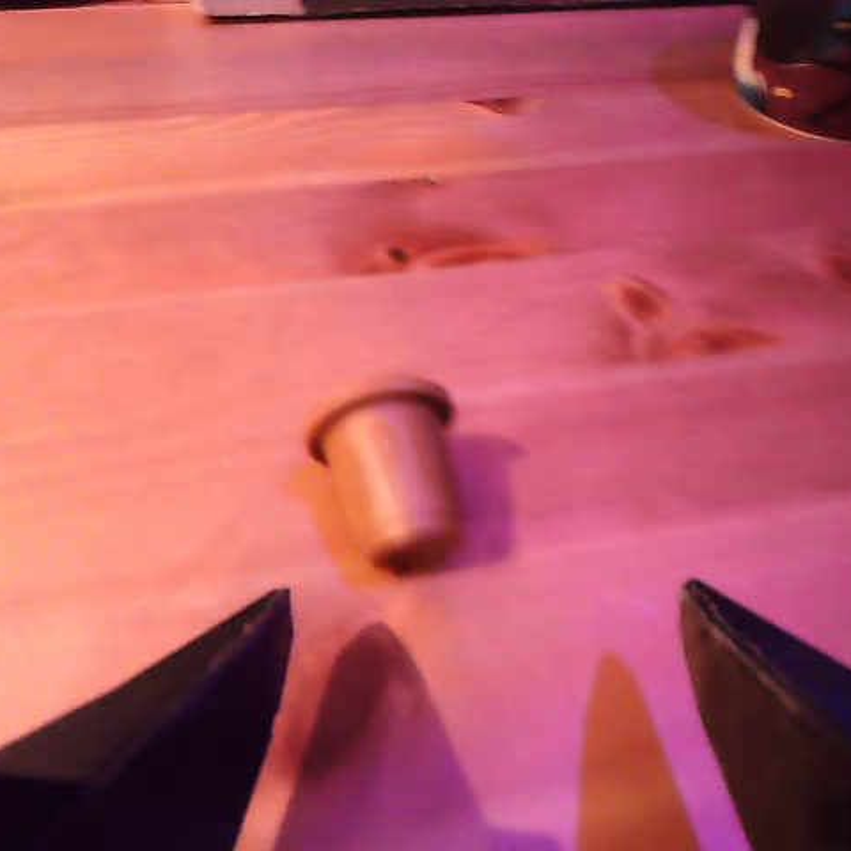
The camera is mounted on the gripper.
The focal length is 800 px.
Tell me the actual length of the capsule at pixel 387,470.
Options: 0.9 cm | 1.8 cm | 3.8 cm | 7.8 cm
3.8 cm
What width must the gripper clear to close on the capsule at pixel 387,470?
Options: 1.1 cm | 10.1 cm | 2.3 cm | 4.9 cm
2.3 cm
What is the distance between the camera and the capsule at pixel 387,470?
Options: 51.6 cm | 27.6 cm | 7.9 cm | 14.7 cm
14.7 cm
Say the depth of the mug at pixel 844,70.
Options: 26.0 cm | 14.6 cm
26.0 cm
